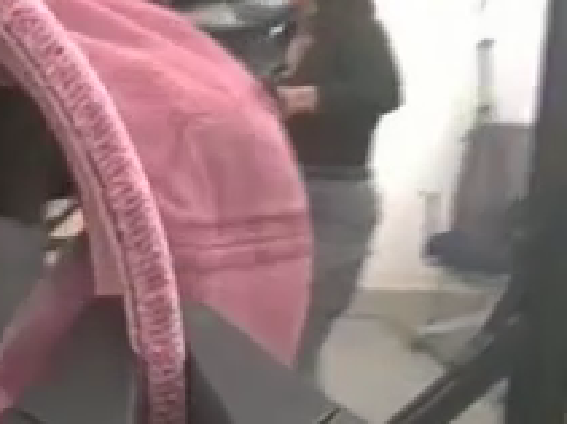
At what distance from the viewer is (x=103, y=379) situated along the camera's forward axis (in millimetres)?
79

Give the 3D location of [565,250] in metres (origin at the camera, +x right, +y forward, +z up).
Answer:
(0.180, 0.637, -0.025)

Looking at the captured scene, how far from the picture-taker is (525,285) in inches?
25.35

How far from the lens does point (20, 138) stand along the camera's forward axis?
24.6 cm

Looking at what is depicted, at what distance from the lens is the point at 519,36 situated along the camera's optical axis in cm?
464.8

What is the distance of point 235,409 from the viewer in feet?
0.25

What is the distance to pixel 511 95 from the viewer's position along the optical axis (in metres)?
4.69

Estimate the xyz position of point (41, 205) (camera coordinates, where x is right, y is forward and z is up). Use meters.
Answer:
(-0.071, 0.249, 0.002)

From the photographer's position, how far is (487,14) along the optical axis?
4668 millimetres

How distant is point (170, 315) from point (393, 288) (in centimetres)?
487.6

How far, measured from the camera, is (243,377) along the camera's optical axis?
84mm

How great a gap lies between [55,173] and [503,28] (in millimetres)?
4623

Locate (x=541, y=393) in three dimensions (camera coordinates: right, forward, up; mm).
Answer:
(168, 651, -123)

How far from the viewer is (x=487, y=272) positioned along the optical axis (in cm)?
458.6

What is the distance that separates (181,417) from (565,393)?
1.984 ft
